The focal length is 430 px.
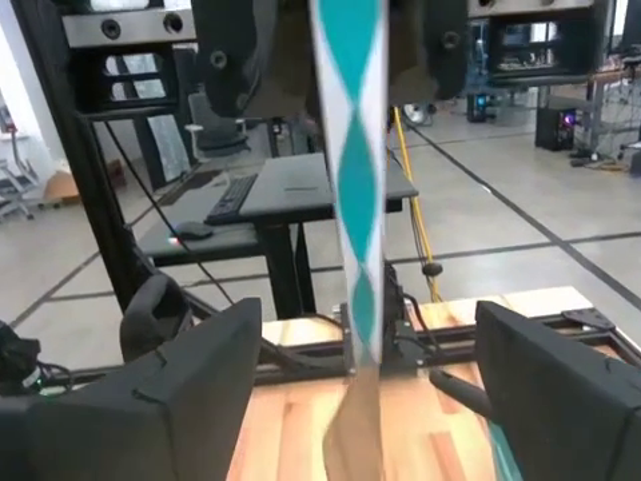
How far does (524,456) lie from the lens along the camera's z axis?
0.082m

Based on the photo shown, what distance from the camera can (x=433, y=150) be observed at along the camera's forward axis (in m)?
5.895

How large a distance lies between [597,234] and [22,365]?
331.1 cm

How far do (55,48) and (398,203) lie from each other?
39.44 inches

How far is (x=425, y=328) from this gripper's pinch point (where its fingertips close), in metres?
0.666

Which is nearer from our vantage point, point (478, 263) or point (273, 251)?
point (273, 251)

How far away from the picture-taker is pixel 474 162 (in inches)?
199.78

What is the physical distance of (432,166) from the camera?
5.201 metres

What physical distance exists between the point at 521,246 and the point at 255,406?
2.734 meters

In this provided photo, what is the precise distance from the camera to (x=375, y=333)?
4.06 inches

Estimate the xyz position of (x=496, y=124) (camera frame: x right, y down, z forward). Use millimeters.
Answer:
(2811, -1845, 6812)

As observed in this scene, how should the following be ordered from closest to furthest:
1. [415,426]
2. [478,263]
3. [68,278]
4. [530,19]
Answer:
1. [530,19]
2. [415,426]
3. [478,263]
4. [68,278]

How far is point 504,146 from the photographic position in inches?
220.28

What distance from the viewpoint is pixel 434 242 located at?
3.222 metres

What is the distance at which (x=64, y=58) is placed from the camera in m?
0.143

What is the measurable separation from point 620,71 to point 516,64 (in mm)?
5311

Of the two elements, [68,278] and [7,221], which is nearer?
[68,278]

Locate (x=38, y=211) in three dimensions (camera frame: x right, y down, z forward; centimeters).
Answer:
(-344.8, -35.0, 533.7)

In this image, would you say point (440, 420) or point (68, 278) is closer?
point (440, 420)

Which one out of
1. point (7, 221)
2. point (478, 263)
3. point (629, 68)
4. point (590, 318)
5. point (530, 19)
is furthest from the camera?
point (7, 221)

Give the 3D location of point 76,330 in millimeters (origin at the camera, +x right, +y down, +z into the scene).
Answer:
(-1453, 539, 2599)

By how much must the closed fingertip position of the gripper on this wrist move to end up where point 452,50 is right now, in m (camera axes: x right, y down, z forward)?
(0.025, -0.075, 0.017)

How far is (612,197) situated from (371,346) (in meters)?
4.239

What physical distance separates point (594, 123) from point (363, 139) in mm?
5599

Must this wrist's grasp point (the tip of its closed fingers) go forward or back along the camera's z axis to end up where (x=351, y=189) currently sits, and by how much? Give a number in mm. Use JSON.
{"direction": "back", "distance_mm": 24}

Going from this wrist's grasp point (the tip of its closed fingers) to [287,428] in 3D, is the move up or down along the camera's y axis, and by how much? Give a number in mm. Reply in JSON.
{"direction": "down", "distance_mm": 249}

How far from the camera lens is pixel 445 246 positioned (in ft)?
10.245
